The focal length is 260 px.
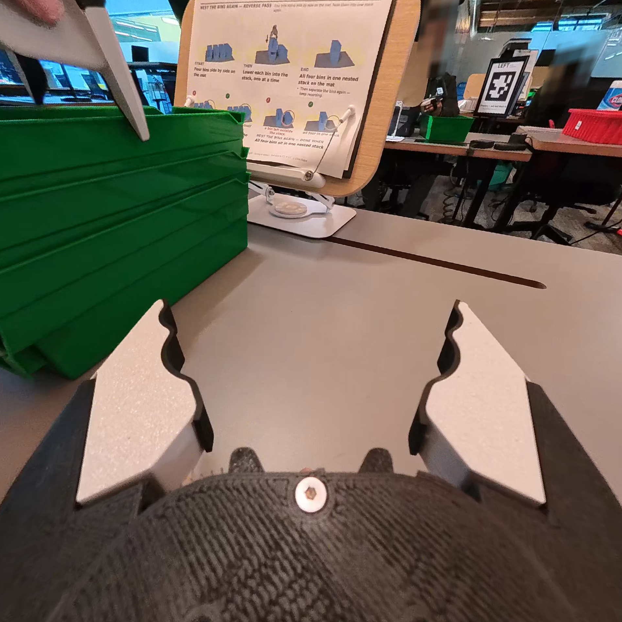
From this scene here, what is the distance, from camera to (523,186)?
1.432 meters

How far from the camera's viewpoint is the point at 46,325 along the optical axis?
178mm

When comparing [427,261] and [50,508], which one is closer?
[50,508]

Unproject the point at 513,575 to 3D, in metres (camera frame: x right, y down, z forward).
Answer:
(0.031, 0.041, 0.040)

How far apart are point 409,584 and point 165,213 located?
280 mm

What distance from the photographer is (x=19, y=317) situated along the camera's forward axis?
0.162m

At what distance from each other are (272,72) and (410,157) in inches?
53.77

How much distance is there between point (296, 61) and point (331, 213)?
8.95 inches

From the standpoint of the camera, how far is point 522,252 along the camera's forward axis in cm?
42.1

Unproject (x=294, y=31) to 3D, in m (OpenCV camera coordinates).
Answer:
(-0.020, -0.349, 0.330)

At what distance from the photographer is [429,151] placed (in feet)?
4.265

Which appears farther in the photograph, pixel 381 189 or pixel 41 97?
pixel 381 189

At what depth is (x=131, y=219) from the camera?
0.213 meters

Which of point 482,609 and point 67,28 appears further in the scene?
point 67,28

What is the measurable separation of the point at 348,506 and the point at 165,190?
0.885 ft

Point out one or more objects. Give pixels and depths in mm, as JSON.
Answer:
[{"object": "stand", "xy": [286, 83], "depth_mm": 345}, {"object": "grey table", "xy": [336, 320], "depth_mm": 280}]

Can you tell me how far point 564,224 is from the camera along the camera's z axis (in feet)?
7.902

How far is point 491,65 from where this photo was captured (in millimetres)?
1781
